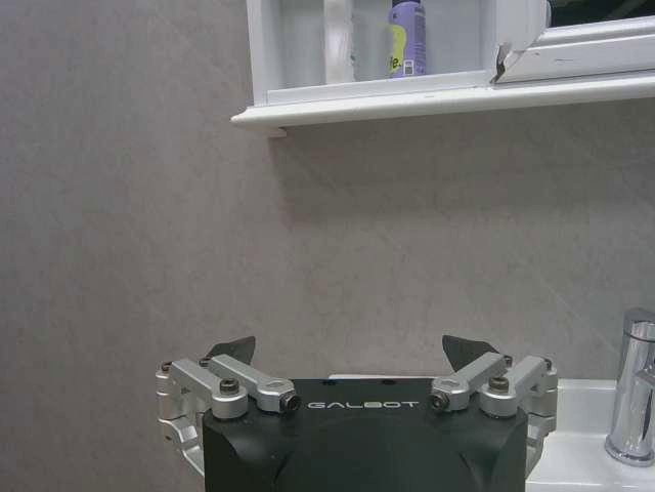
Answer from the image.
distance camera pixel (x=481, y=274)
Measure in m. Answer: 0.557 metres
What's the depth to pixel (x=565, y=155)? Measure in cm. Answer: 51.4 centimetres
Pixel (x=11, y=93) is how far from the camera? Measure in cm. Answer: 63.9 centimetres
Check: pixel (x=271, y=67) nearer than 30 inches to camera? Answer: yes
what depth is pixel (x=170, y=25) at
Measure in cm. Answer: 57.7 centimetres
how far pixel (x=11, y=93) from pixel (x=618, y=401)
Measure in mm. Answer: 982 millimetres
